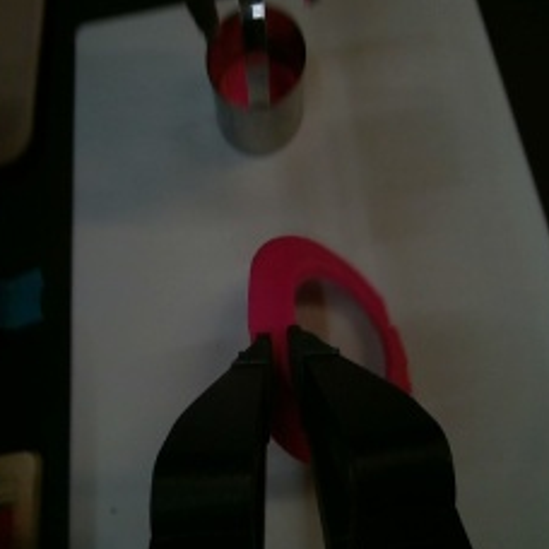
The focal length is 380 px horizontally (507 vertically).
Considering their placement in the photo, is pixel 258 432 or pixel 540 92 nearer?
pixel 258 432

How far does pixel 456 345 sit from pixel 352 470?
0.135 m

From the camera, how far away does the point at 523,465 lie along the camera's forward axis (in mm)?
171

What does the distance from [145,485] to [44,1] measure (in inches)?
9.06

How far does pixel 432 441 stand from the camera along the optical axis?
7.3 cm

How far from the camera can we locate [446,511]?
7.1cm

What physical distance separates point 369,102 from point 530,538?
0.589ft

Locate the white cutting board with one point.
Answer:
(422,121)

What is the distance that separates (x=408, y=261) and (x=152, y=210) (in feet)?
0.443

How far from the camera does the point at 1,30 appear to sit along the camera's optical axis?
0.772 ft

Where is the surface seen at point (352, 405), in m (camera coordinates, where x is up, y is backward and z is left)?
(-0.023, -0.086, -0.018)

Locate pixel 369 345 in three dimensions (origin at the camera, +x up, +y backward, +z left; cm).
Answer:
(-2.6, -18.3, -4.6)

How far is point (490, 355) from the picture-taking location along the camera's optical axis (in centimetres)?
18.3

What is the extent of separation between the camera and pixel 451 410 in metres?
0.177

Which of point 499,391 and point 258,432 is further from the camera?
point 499,391

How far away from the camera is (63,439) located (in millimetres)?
180

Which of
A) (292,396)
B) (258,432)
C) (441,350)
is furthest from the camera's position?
(441,350)

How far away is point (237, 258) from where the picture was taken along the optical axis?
19.3cm
